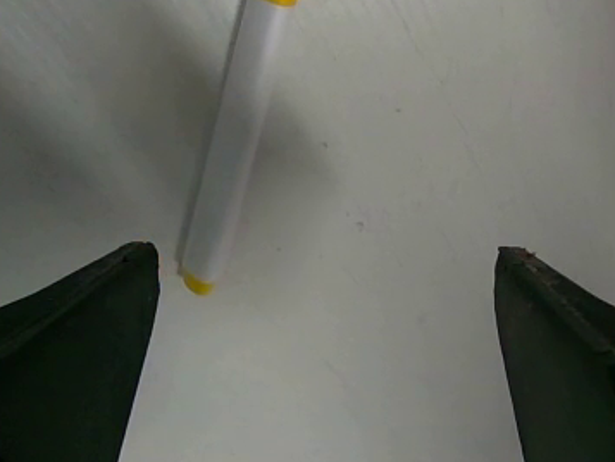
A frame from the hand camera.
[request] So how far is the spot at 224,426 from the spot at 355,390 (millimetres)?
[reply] 52 millimetres
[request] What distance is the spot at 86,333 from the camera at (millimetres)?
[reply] 114 millimetres
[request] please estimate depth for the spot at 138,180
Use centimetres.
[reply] 19.6 centimetres
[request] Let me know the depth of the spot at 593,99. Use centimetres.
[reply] 22.7 centimetres
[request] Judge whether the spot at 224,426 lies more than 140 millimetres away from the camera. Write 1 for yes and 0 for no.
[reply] 1
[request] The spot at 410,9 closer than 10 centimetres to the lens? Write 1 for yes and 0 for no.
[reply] 0
